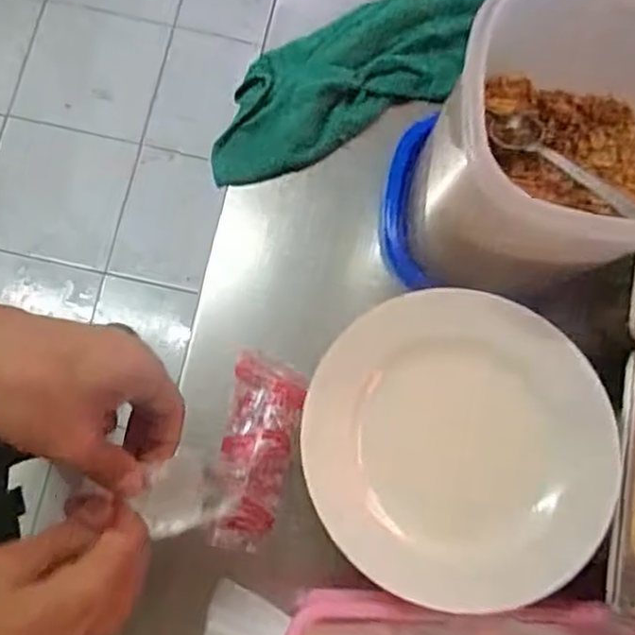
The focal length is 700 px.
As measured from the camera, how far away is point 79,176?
1482 millimetres

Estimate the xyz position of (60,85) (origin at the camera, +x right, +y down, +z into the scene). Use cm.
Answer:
(-56.5, -50.4, 148.5)

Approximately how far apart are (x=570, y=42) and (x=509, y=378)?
25.9 cm

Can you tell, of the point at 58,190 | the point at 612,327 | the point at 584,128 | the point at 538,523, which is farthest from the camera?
the point at 58,190

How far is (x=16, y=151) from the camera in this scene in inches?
58.00

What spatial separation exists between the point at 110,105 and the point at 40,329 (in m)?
1.31

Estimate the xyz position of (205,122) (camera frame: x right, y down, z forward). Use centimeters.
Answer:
(-25.7, -43.5, 155.8)

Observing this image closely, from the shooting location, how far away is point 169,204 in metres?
1.48

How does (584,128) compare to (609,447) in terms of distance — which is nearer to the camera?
(609,447)

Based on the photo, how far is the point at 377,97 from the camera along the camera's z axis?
2.017 ft

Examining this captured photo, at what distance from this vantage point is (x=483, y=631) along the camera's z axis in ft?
1.67

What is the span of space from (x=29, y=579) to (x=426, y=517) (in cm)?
24.3

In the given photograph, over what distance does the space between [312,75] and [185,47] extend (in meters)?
1.12

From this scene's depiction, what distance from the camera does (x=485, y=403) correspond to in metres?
0.47

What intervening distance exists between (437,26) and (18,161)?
113.5cm

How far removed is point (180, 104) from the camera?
155.9 centimetres

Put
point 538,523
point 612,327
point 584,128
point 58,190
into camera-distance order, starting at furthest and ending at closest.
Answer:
point 58,190, point 612,327, point 584,128, point 538,523

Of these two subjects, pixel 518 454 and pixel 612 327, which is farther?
pixel 612 327

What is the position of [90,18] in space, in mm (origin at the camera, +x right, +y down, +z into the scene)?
(-505, -656, 1511)

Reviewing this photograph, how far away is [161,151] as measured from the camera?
1495 millimetres

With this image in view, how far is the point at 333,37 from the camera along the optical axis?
24.52 inches

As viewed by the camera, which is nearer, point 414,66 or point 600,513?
point 600,513

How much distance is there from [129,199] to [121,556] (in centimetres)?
122.8
